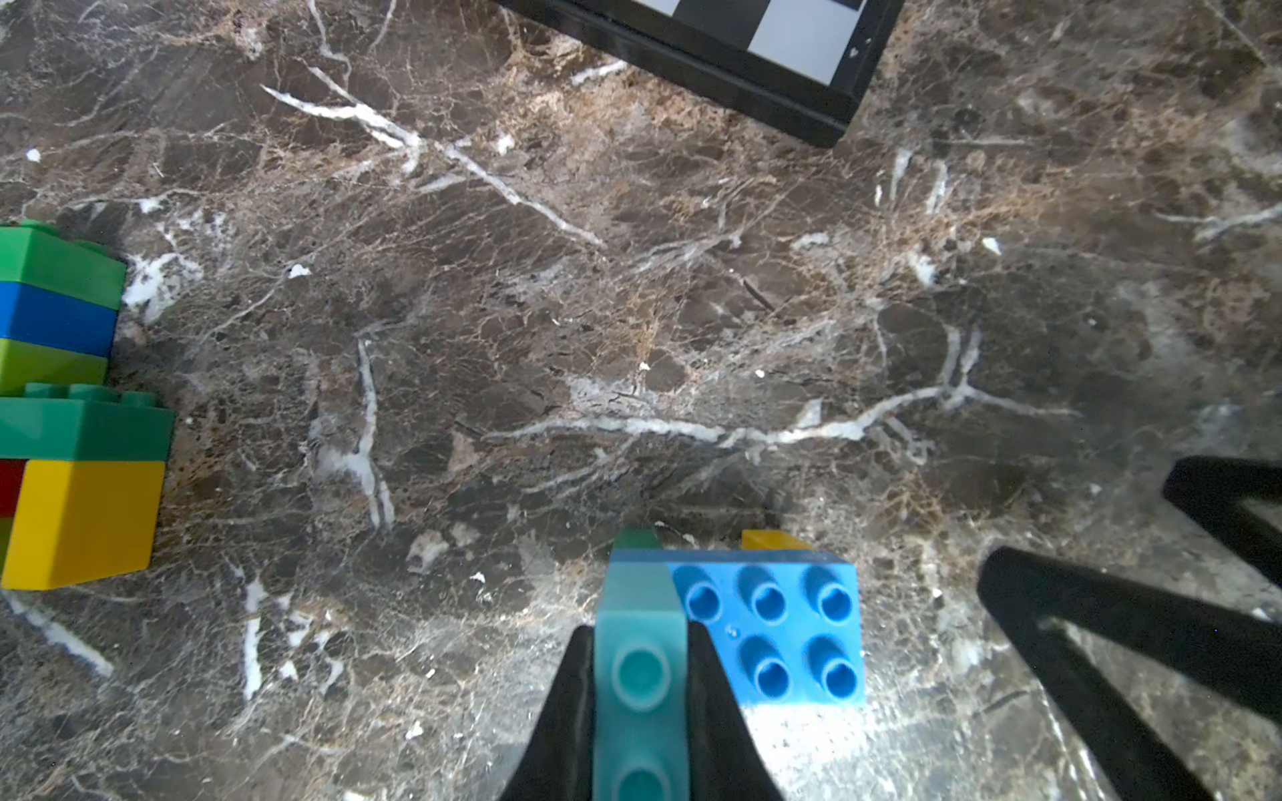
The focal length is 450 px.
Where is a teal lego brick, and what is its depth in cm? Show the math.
Pixel: (638, 663)
Endpoints: (595, 681), (686, 681)
Apparent size = 686 − 595 = 91 px
Actual size ≈ 1.4 cm
Depth = focal length × actual size ÷ apparent size = 450 × 1.4 ÷ 91 = 6.9 cm
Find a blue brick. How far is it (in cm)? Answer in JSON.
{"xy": [776, 602], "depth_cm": 11.0}
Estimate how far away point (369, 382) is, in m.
0.182
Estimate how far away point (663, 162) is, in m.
0.194
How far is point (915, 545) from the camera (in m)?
0.170
